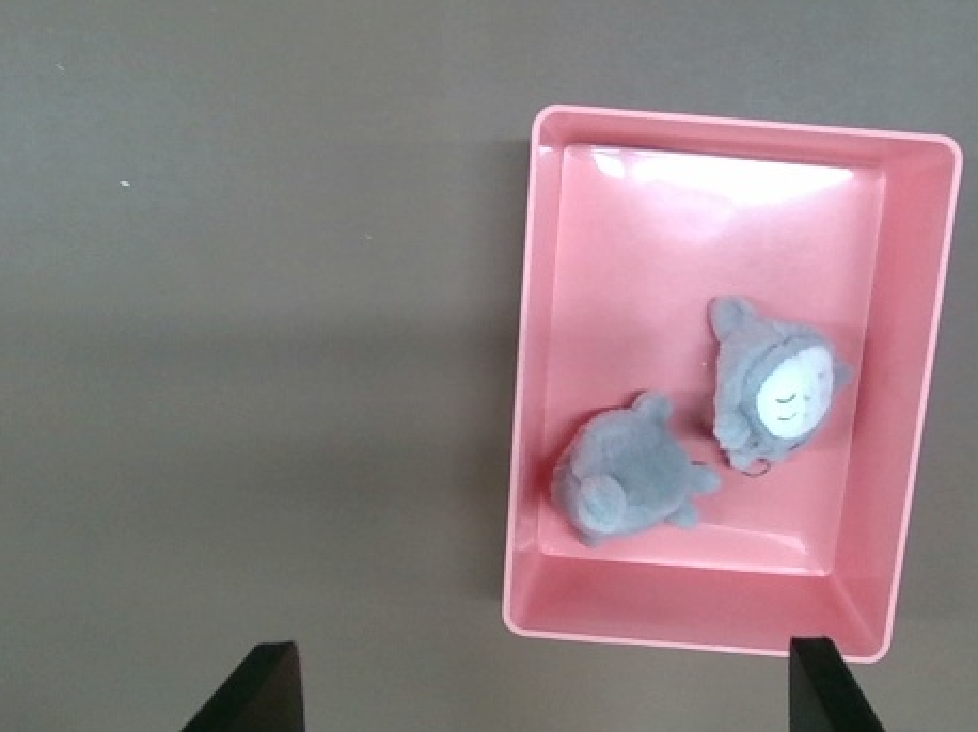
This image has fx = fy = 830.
wrist-cam fingertip alignment to the pink bin at pixel (x=660, y=212) = 5.5cm to the right, 10.8cm up
gripper approach distance the grey plush toy at pixel (x=626, y=479) = 35.7cm
tool tip to the pink bin at pixel (x=660, y=212) along axis = 41.3cm
